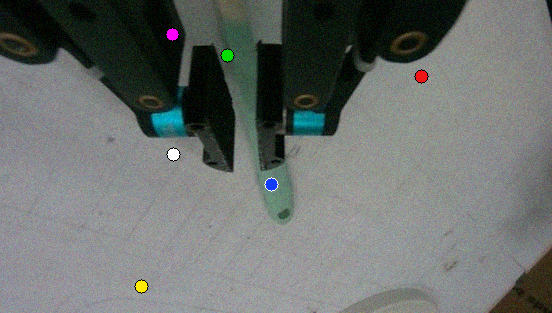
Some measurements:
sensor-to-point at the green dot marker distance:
11.4 cm
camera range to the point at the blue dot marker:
14.8 cm
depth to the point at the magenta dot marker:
6.7 cm
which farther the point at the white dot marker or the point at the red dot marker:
the point at the red dot marker
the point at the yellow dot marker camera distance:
14.6 cm
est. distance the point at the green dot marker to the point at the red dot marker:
11.1 cm
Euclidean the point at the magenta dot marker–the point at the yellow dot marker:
13.3 cm
